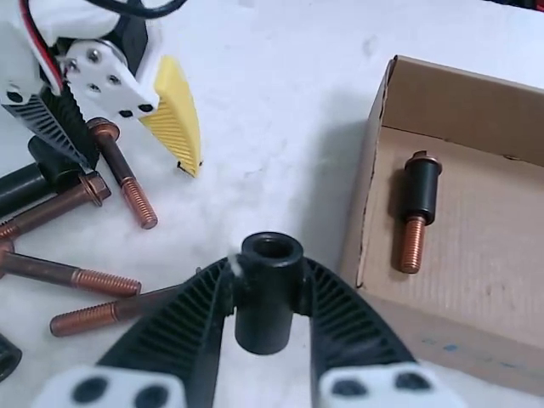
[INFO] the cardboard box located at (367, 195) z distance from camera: 16.7 cm.
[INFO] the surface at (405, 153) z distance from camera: 24.0 cm.
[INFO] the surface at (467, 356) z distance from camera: 16.1 cm.
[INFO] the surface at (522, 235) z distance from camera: 21.7 cm.
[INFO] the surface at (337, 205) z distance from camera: 21.9 cm.
